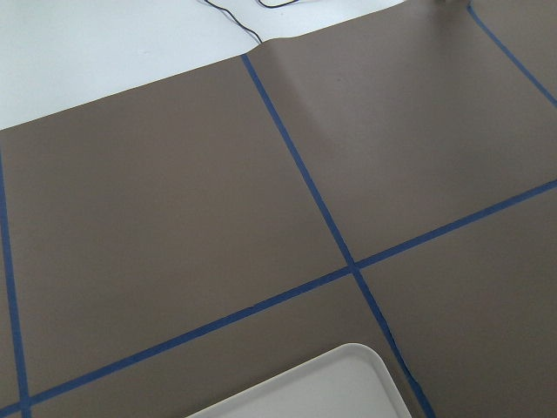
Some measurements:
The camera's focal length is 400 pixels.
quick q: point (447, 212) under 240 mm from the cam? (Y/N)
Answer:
N.
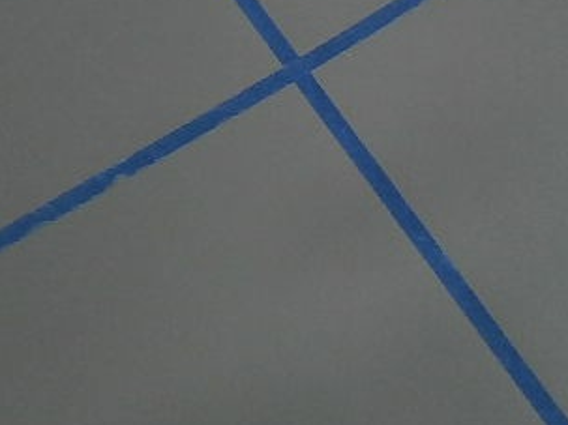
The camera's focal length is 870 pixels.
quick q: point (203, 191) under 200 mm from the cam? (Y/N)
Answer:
N.
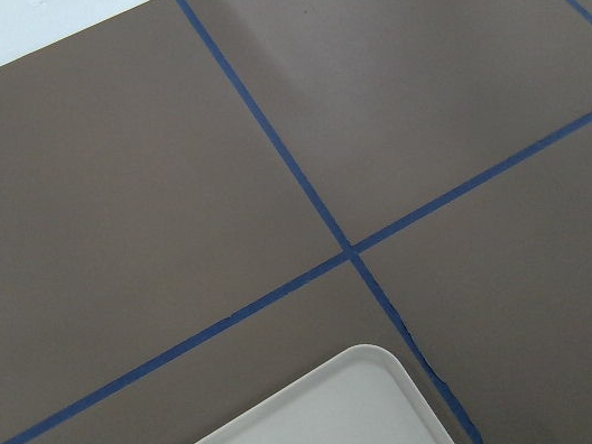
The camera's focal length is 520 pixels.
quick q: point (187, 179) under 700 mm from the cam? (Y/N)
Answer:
Y.
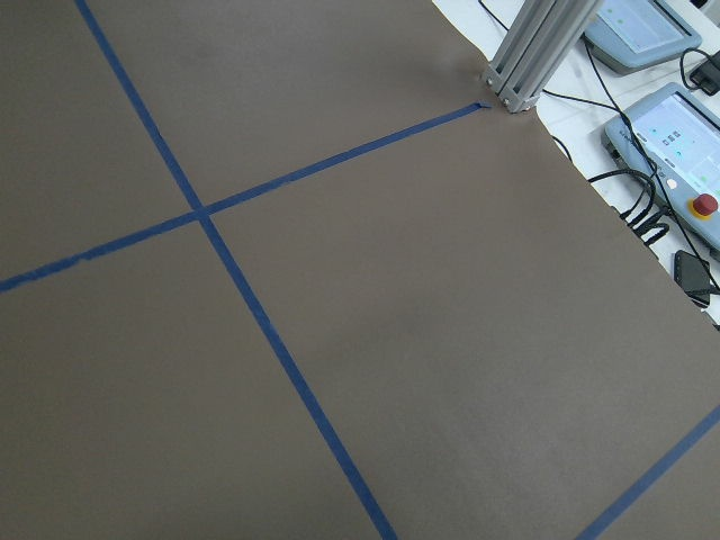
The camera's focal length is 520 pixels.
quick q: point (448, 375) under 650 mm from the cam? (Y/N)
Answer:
Y.
